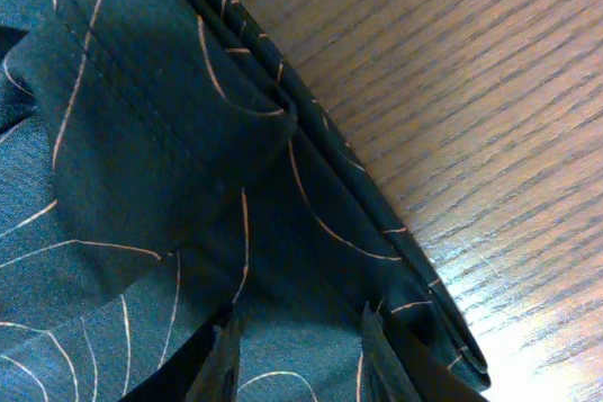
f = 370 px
The arm's lateral step to align the jaws with the jersey seen at x=144, y=143 is 37 mm to the left.
Only counting the approach direction, the jersey seen at x=144, y=143 is forward of the fingertip plane by 13 mm.
